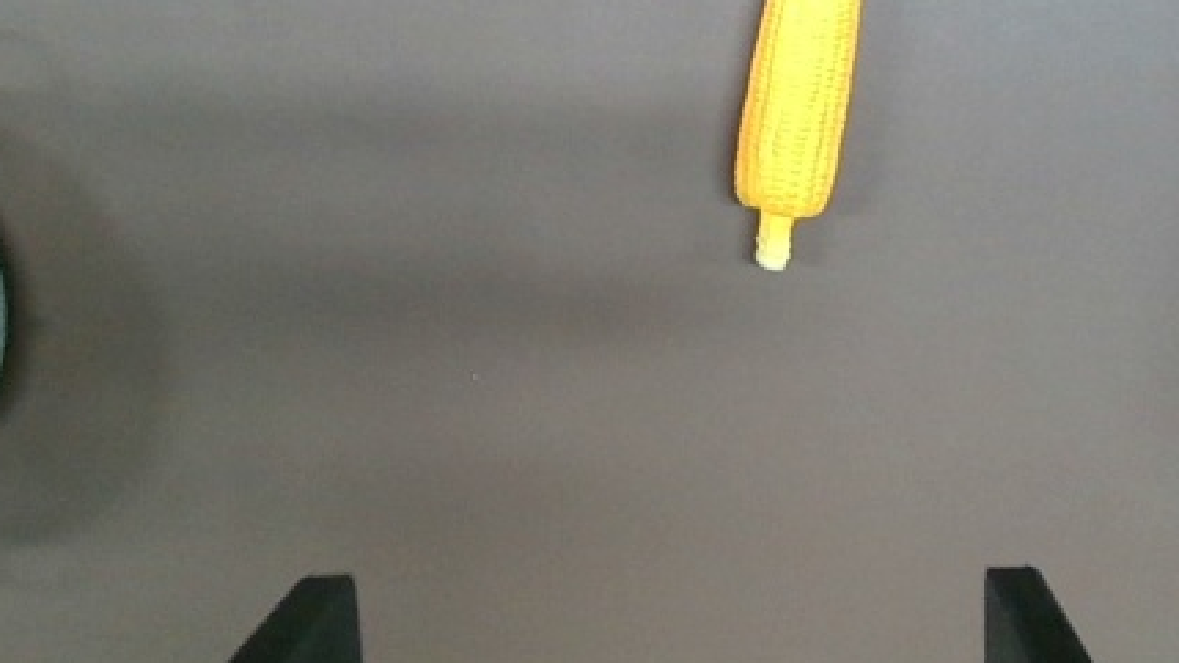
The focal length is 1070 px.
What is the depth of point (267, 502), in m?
0.609
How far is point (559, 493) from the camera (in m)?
0.599
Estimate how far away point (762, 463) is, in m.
0.590
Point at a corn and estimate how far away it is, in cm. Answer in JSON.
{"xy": [803, 61], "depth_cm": 50.3}
